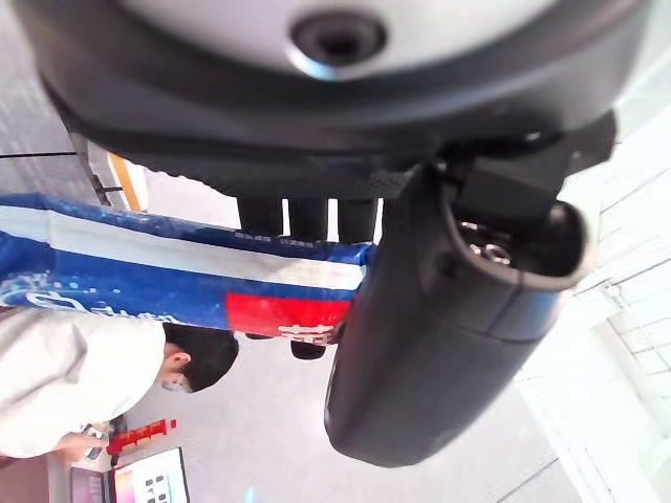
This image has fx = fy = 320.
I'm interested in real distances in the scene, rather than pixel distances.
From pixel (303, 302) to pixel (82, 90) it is 8.3 centimeters.
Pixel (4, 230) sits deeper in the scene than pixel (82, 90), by 5.0 centimeters.
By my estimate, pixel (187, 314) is 10.9 centimeters from the camera.
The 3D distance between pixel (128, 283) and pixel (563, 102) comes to 11.8 centimeters.
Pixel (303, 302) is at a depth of 11.5 centimeters.
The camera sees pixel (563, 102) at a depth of 4.5 centimeters.
